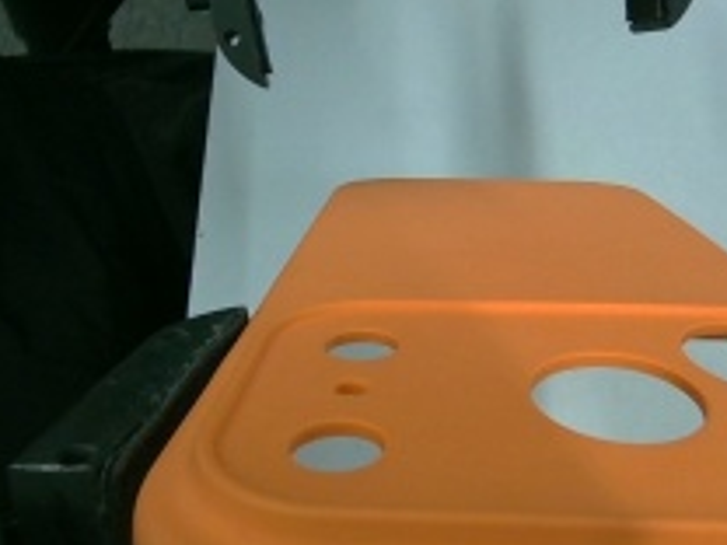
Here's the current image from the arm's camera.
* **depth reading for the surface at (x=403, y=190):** 15.8 cm
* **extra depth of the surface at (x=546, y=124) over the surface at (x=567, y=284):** 18.0 cm
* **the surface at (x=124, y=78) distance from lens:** 44.1 cm
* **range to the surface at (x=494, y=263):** 9.9 cm
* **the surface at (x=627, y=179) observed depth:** 25.9 cm
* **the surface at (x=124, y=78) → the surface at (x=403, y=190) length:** 32.7 cm
